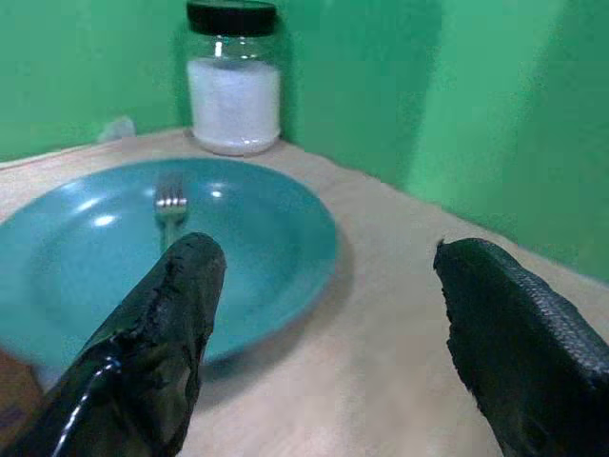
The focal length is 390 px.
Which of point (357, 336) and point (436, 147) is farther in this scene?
point (436, 147)

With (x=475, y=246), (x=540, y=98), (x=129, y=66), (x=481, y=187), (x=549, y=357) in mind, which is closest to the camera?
(x=549, y=357)

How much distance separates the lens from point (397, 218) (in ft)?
1.104

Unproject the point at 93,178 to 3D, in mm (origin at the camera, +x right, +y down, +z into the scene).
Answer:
(-170, -36, 311)

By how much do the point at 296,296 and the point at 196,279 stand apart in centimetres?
14.7

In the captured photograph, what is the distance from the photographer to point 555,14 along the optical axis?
0.246m

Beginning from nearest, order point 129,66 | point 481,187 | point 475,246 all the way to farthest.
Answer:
point 475,246 → point 481,187 → point 129,66

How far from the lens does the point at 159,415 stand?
64mm

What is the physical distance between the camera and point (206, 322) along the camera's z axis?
86 mm

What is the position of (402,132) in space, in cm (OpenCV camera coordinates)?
(9.0, -8.3, 35.3)

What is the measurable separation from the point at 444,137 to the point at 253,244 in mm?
184

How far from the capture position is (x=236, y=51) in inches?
15.04

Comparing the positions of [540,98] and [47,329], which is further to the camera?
[540,98]

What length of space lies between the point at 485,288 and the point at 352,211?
0.265 meters

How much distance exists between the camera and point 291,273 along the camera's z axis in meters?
0.246

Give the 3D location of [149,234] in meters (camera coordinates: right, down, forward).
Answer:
(-0.116, 0.008, 0.291)

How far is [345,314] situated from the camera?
0.247 m

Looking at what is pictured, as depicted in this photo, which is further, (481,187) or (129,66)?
(129,66)

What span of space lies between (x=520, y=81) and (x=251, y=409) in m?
0.276

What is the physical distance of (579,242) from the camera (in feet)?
0.920

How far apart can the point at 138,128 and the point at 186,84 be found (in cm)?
7.7

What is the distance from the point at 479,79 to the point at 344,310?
7.91 inches

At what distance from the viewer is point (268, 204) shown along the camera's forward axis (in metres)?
0.310
